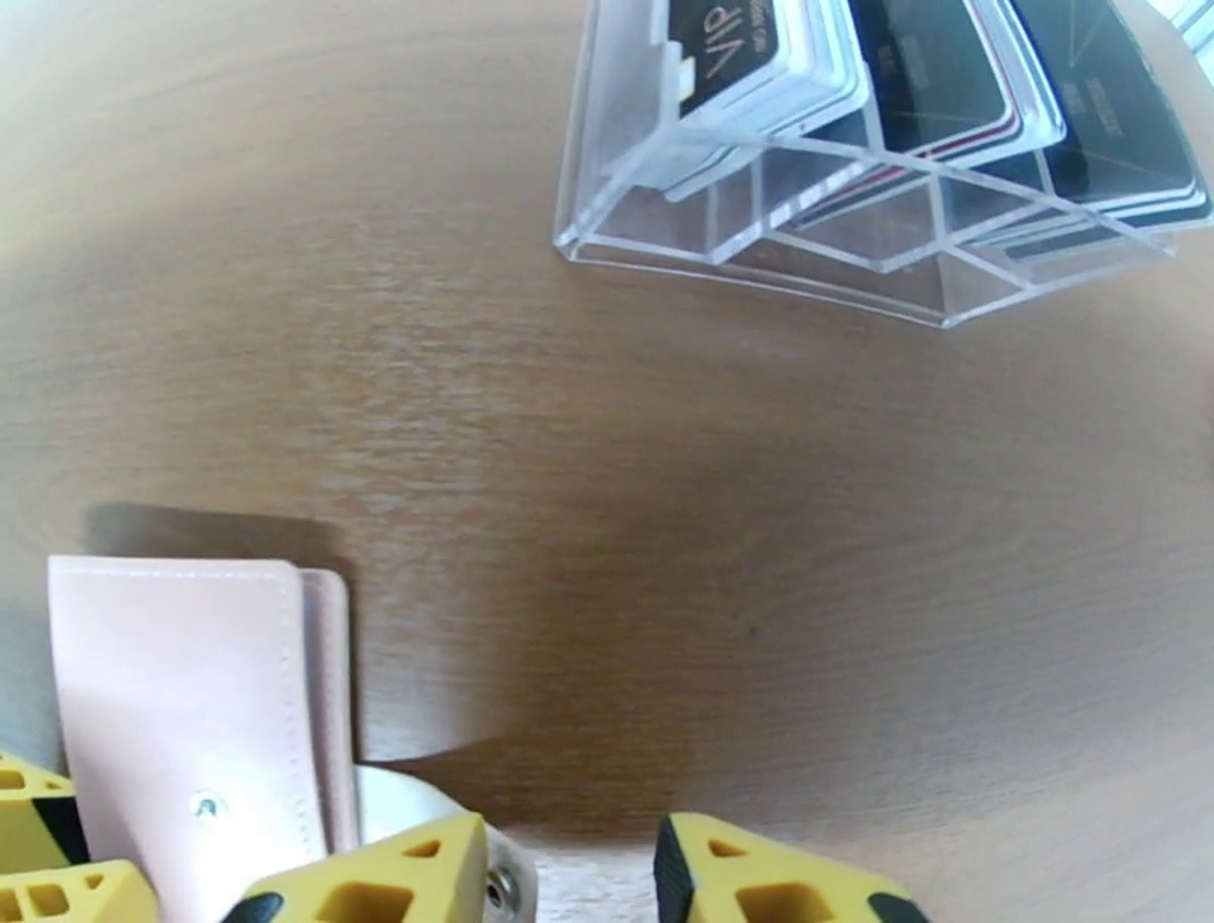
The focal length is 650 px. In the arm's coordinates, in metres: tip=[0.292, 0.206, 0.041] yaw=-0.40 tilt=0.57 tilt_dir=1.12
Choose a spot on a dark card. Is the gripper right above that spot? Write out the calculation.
Dark card: pixel (712, 67)
Where the gripper would land: (604, 758)
Gap right in the picture ≈ 0.019 m
Gap up in the picture ≈ 0.125 m
Picture right, in the arm's axes = (cos(yaw), sin(yaw)) = (cos(-0.40), sin(-0.40)) = (0.921, -0.389)
Picture up, in the arm's axes = (-sin(yaw), cos(yaw)) = (0.389, 0.921)
Move = gap right × picture right + gap up × picture up = 0.019 × (0.921, -0.389) + 0.125 × (0.389, 0.921) = (0.066, 0.108) m
New position = tip + move = (0.292, 0.206) + (0.066, 0.108) = (0.358, 0.314) m
Distance to move = √(0.066² + 0.108²) = 0.127 m
Lined up (within 0.02 m)? 0.127 ≥ 0.02, so no
